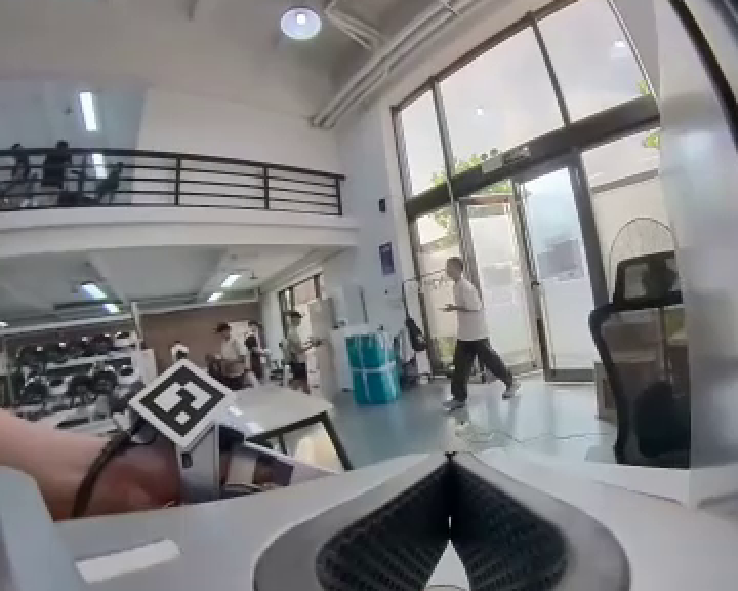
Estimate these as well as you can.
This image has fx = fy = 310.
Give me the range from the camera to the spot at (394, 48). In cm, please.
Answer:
That's 369.3 cm.
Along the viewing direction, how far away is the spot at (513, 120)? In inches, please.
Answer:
120.2 in from the camera.
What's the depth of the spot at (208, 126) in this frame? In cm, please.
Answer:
I'd say 431.8 cm.
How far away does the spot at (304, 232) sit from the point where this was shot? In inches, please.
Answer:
185.9 in.
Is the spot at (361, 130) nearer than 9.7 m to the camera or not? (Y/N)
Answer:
Y
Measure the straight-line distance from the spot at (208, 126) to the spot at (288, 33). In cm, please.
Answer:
About 175.2 cm.
